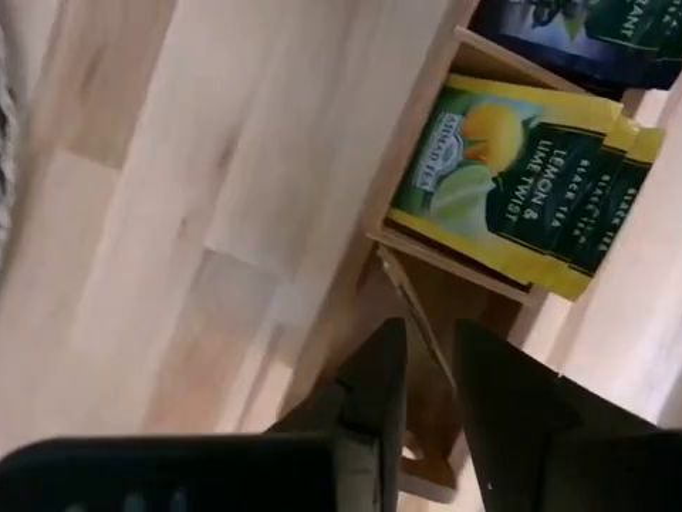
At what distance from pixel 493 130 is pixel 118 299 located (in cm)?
18.3

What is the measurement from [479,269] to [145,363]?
0.163 m

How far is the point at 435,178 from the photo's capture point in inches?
7.02

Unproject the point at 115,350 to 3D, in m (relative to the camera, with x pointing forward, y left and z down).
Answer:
(0.230, 0.105, 0.045)

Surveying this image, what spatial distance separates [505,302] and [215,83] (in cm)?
15.8

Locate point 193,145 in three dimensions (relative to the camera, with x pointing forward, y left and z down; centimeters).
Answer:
(21.5, 6.5, -4.9)

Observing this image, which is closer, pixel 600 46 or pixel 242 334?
pixel 600 46

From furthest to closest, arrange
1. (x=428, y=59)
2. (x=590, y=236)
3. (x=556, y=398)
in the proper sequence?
(x=428, y=59)
(x=590, y=236)
(x=556, y=398)

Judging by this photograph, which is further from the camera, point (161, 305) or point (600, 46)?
point (161, 305)

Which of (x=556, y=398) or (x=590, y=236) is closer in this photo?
(x=556, y=398)

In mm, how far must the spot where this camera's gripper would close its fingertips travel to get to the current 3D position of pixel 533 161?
88

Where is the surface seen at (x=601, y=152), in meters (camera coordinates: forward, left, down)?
(0.149, -0.089, -0.035)

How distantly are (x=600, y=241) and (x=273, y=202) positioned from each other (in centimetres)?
13.8

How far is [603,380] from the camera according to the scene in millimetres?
225

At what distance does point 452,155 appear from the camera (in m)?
0.176

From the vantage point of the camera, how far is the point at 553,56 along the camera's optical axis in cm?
15.9

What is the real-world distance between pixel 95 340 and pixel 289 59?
158mm

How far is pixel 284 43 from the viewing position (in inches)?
8.14

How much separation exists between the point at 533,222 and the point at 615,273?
9.3 centimetres

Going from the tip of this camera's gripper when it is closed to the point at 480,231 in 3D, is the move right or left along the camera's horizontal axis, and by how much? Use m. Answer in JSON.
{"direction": "right", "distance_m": 0.029}

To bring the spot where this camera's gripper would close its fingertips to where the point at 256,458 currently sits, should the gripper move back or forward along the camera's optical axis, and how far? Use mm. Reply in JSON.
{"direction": "back", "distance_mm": 71}

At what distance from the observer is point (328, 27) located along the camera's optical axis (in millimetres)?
205

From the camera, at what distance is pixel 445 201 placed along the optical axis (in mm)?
175

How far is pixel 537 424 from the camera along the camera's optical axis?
5.8 centimetres

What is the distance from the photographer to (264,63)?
208 mm

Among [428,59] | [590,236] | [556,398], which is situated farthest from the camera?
[428,59]

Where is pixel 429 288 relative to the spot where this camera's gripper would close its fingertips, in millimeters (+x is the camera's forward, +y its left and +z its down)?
(110, -20, -4)
